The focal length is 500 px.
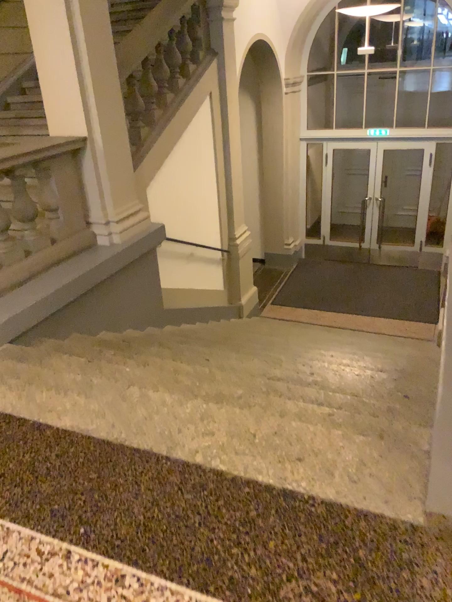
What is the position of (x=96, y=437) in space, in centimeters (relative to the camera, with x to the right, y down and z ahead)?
(-53, 59, 206)

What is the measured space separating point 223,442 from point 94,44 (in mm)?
3242

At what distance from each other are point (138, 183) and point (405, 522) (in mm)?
3634

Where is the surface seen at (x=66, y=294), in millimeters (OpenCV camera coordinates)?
(-1140, -3, 3598)

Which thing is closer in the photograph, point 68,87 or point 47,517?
point 47,517

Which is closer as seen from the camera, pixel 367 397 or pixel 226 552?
pixel 226 552

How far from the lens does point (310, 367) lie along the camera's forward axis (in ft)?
11.4

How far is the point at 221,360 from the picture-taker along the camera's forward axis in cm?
339

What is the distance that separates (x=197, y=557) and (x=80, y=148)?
10.6 feet

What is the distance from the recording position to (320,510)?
1.67 meters

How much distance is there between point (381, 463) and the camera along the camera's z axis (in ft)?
6.07

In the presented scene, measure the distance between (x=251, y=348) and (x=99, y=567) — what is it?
8.46 ft

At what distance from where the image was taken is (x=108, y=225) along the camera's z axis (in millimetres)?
4336

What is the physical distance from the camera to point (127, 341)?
3807mm

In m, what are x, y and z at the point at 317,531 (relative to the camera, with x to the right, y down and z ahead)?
(0.30, 0.76, 1.60)

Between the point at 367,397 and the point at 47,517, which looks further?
the point at 367,397

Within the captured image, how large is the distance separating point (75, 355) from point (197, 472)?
127 cm

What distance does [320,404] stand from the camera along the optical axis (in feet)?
8.27

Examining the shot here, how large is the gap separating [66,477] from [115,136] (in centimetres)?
311

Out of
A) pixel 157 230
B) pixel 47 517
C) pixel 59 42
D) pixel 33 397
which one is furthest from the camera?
pixel 157 230

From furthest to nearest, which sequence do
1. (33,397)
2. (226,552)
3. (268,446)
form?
(33,397) > (268,446) > (226,552)

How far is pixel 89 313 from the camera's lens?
13.1ft

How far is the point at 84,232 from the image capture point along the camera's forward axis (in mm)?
4191
